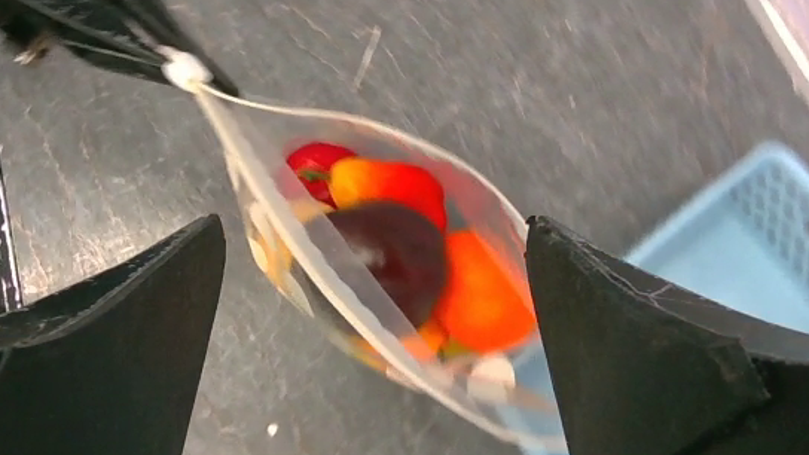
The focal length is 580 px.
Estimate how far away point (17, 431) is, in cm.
6.4
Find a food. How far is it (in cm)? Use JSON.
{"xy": [356, 179], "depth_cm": 36.3}
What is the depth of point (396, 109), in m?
0.505
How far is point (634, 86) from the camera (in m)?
0.534
